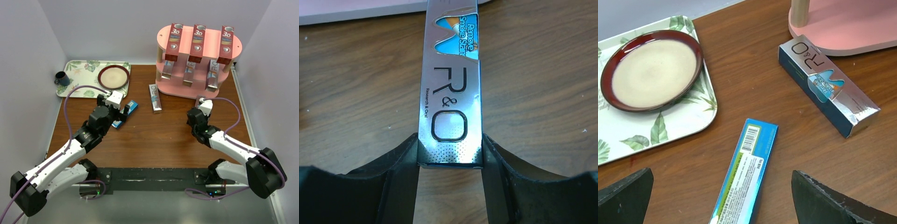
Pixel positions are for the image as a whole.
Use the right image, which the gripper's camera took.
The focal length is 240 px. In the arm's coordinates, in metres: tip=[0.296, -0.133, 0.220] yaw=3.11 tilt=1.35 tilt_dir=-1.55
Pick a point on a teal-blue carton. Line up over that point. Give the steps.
Teal-blue carton: at (742, 190)
Spot straight below the gripper: (754, 223)
Gap right in the picture ≈ -0.011 m
Gap up in the picture ≈ 0.038 m
Picture right, in the arm's axes = (cos(yaw), sin(yaw)) = (cos(3.11), sin(3.11)) = (-1.000, 0.032)
Picture up, in the arm's axes = (-sin(yaw), cos(yaw)) = (-0.032, -1.000)
Move = gap right × picture right + gap up × picture up = -0.011 × (-1.000, 0.032) + 0.038 × (-0.032, -1.000) = (0.010, -0.038) m
New position = tip + move = (0.296, -0.133) + (0.010, -0.038) = (0.306, -0.171) m
Length of the move = √(0.010² + (-0.038)²) = 0.039 m
Lined up before moving (within 0.02 m)? 0.039 ≥ 0.02, so no
